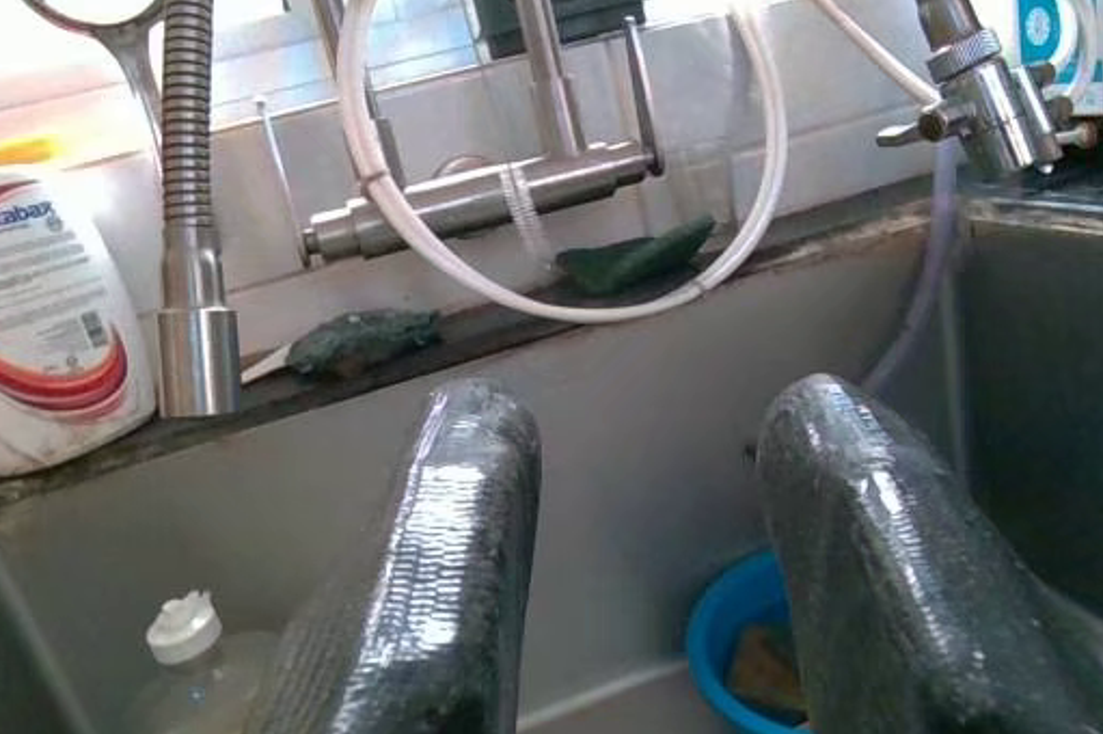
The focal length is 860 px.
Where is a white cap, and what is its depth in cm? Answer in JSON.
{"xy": [184, 629], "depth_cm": 35.6}
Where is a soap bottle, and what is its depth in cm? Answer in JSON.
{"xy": [16, 322], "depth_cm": 37.0}
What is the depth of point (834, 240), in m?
0.463
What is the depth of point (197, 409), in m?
0.253
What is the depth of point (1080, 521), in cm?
43.5
